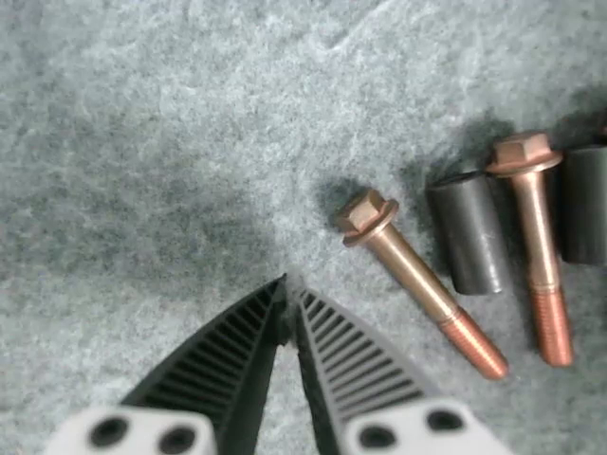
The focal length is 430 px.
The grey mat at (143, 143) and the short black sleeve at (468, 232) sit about 10.5 cm from each other.
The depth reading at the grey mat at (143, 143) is 13.9 cm.
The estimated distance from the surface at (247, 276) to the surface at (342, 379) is 6.6 cm.
